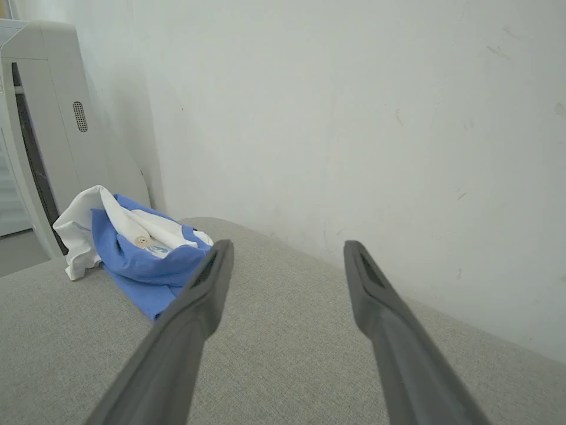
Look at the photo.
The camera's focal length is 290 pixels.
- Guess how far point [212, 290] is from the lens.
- 0.09m
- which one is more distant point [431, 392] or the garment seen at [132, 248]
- the garment seen at [132, 248]
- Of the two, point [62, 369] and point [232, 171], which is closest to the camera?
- point [62, 369]
